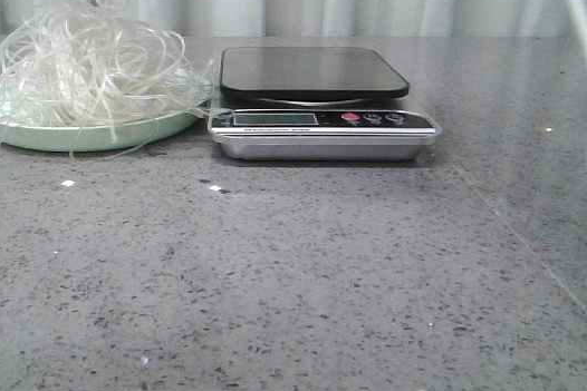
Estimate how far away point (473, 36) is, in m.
0.827
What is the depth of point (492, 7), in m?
0.811
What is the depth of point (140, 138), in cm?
36.3
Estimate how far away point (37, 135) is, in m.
0.348
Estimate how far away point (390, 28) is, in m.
0.813
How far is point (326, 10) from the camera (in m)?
0.756
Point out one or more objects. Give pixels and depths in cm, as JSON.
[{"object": "white vermicelli noodle bundle", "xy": [64, 65], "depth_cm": 34.6}, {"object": "black silver kitchen scale", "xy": [307, 103], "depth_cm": 37.9}]
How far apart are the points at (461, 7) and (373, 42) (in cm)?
14.2
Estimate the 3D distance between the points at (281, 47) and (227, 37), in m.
0.110
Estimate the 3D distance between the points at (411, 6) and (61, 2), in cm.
49.7
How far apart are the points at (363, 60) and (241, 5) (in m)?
0.213
